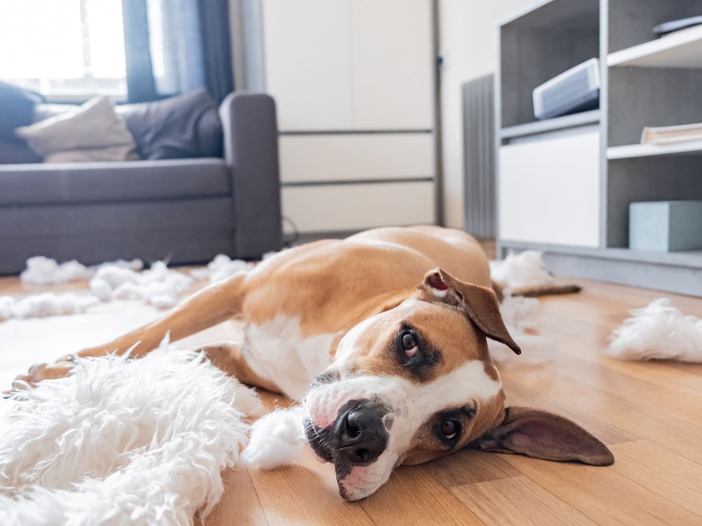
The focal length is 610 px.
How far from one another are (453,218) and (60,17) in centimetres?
392

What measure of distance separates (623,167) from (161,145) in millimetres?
3028

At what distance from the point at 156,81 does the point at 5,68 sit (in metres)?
1.37

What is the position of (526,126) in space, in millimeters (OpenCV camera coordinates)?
(890, -693, 3140)

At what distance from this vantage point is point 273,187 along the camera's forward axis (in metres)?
3.94

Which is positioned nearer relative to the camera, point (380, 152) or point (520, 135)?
point (520, 135)

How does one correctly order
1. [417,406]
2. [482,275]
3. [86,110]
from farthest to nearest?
1. [86,110]
2. [482,275]
3. [417,406]

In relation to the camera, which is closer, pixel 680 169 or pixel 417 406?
pixel 417 406

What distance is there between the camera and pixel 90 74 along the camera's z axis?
18.0ft

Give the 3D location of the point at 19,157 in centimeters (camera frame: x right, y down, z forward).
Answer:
(-229, -73, 418)

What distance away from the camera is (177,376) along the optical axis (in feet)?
3.70

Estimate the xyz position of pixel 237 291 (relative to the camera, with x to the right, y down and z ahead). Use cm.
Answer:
(-27, 7, 142)

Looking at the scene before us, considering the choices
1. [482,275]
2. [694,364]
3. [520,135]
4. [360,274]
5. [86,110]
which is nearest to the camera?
[360,274]

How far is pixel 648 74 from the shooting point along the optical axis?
8.67ft

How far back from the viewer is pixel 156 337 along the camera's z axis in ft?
4.55

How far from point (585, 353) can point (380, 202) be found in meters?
3.65

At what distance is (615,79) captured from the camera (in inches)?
102

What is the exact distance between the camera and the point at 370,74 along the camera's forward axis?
5134mm

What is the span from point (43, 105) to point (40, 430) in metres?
4.30

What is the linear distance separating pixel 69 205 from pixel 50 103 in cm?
186

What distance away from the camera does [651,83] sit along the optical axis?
8.69 feet

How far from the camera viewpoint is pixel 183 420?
0.98 meters

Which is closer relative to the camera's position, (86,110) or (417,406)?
(417,406)
